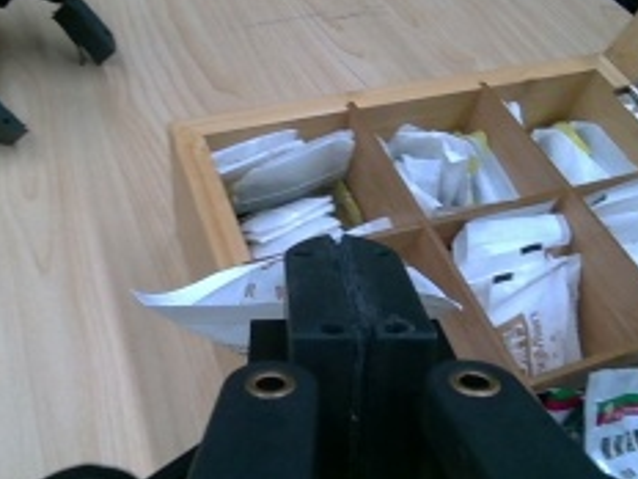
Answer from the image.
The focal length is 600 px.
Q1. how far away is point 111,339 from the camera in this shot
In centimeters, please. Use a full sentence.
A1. From where the picture was taken, point 111,339 is about 26.4 centimeters away.

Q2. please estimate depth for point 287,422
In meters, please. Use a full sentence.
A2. Seen from the camera, point 287,422 lies at a depth of 0.065 meters.

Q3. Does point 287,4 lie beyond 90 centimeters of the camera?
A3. no

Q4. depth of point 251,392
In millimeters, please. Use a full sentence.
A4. The range from the camera to point 251,392 is 70 millimeters.

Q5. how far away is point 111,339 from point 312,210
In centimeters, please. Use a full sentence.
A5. The real-world distance between point 312,210 and point 111,339 is approximately 10.8 centimeters.

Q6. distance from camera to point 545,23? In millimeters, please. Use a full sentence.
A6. In camera coordinates, point 545,23 has a depth of 473 millimeters.

